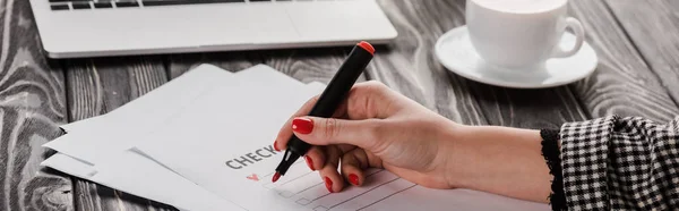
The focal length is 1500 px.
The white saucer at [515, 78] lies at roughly 136.9 centimetres from the camera.
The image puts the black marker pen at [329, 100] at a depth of 119.2 centimetres.
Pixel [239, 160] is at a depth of 119.8 centimetres.
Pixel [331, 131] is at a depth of 116.2 centimetres.
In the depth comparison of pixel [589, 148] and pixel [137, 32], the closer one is pixel [589, 148].
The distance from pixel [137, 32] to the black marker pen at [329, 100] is 28.8 centimetres.
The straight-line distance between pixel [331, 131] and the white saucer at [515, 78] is 26.9 centimetres.
